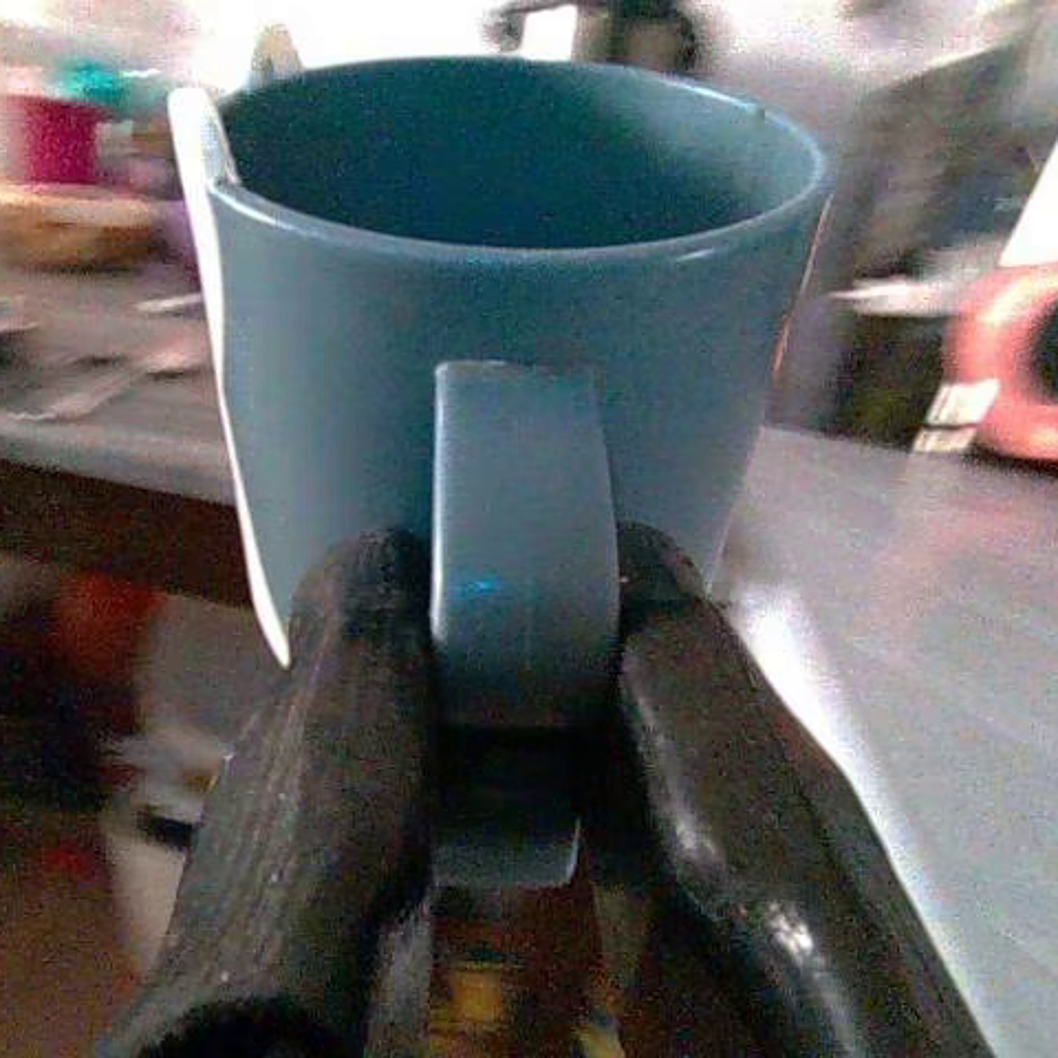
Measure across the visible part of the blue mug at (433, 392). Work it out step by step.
True span: about 6.8 cm
Endpoints: (219, 392), (765, 392)
Span in pixels = 765 - 219 = 546 px
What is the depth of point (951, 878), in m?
0.225
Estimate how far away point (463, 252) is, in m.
0.080
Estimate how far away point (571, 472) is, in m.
0.075
